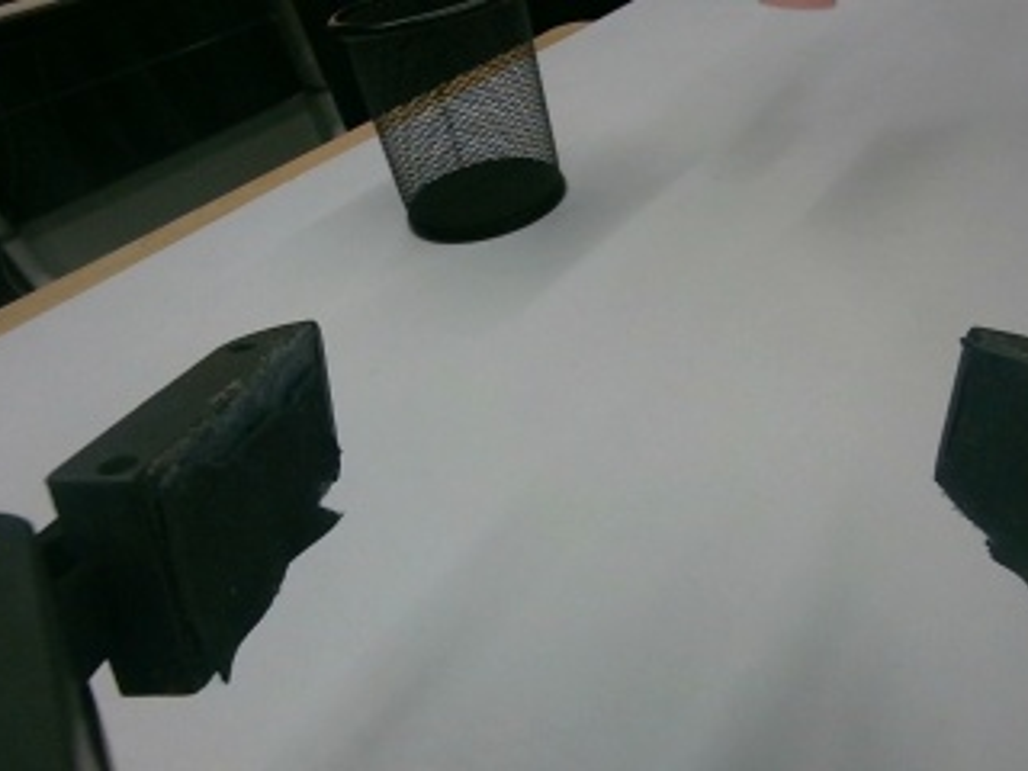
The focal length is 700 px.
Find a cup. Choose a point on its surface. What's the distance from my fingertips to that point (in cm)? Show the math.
Where the fingertips would meet: at (650, 398), depth ≈ 11.2 cm
Cup: at (444, 53), depth ≈ 28.5 cm
Ahead = object depth - fingertip depth = 28.5 - 11.2 = 17.3 cm
Right of the fingertips ≈ -6.9 cm
Down from the fingertips ≈ -13.9 cm
Straight-line distance = √(ahead² + right² + down²) = √(17.3² + (-6.9)² + (-13.9)²) = 23.2 cm
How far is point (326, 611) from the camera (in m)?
0.184
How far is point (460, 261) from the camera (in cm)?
32.1
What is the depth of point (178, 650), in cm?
6.6
